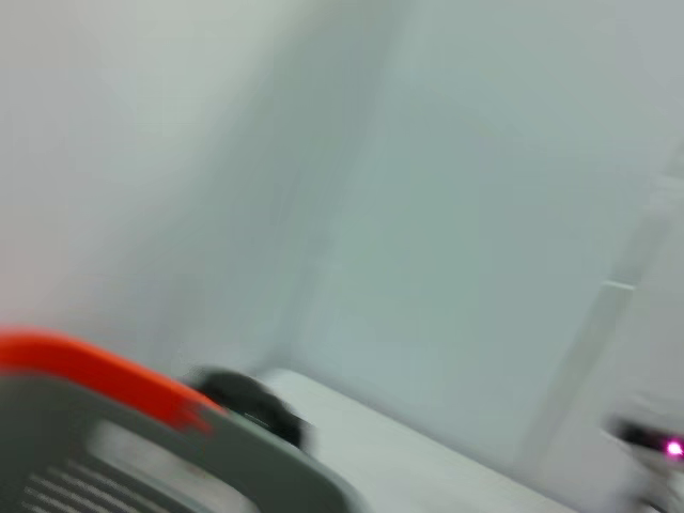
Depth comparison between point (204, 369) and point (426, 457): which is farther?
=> point (426, 457)
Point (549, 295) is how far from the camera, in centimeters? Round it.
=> 88cm
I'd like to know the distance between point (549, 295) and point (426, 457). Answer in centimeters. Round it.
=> 27cm
